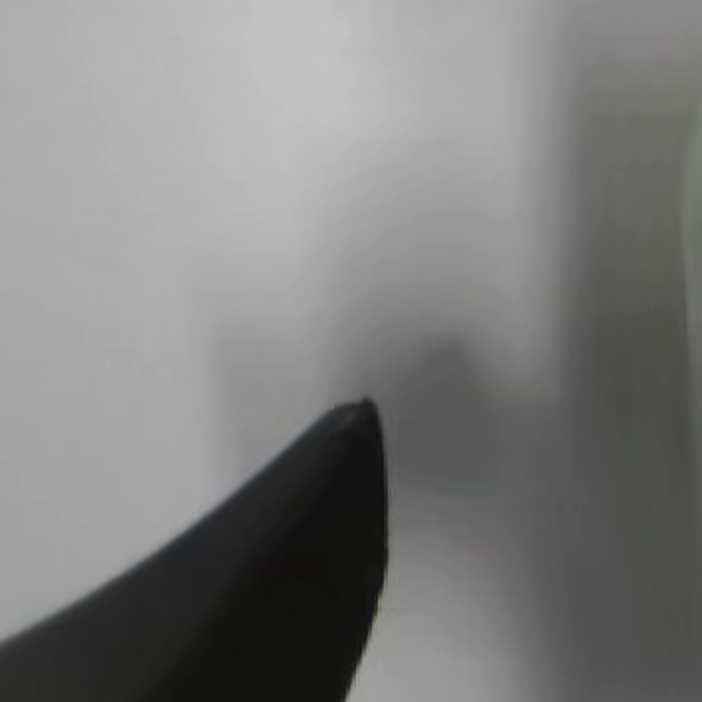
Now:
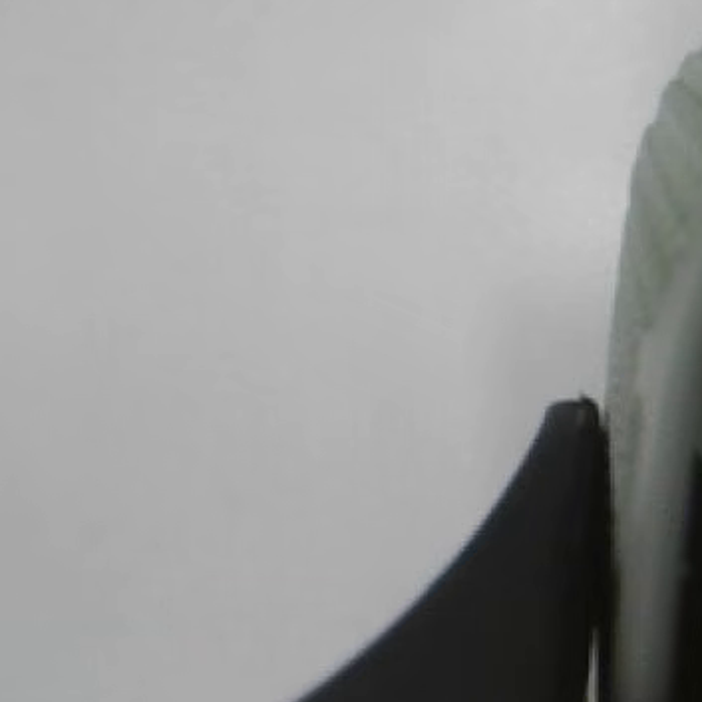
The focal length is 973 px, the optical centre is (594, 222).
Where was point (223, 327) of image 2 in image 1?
out of view
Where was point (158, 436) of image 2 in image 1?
out of view
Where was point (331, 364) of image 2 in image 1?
out of view
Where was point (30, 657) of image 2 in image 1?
out of view
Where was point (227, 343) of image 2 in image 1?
out of view
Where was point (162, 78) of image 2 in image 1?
out of view
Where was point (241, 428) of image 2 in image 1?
out of view
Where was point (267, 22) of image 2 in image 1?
out of view
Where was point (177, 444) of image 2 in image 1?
out of view
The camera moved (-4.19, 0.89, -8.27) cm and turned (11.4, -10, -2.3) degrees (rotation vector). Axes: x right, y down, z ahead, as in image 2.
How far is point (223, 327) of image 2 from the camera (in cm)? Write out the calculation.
Same point in image 1: out of view, so can't triangulate
Estimated depth ≈ 25.2 cm
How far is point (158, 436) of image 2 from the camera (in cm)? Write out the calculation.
Same point in image 1: out of view, so can't triangulate
Estimated depth ≈ 25.6 cm
